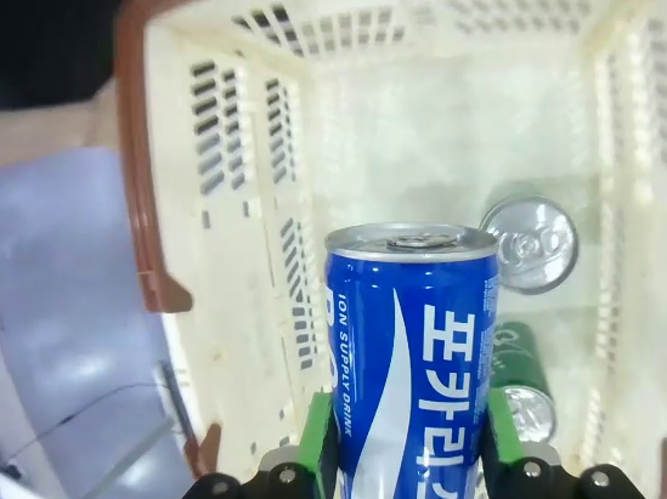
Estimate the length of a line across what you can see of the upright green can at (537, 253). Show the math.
Actual span ≈ 4.8 cm
Edges: (519, 199), (550, 289)
Apparent span = √((550 − 519)² + (289 − 199)²) = 95 px
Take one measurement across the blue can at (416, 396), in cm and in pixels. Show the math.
Actual span ≈ 4.3 cm
Edges: (333, 396), (486, 396)
Apparent span = 486 − 333 = 153 px
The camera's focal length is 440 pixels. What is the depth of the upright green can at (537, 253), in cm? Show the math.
Depth = focal length × actual span / apparent span = 440 × 4.8 / 95 = 22.2 cm
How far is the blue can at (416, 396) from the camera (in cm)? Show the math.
Depth = focal length × actual span / apparent span = 440 × 4.3 / 153 = 12.4 cm
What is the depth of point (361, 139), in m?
0.339
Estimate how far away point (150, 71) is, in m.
0.164
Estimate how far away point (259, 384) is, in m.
0.273
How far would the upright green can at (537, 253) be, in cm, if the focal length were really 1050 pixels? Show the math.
Depth = focal length × actual span / apparent span = 1050 × 4.8 / 95 = 53.1 cm
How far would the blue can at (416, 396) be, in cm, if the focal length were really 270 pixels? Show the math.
Depth = focal length × actual span / apparent span = 270 × 4.3 / 153 = 7.6 cm
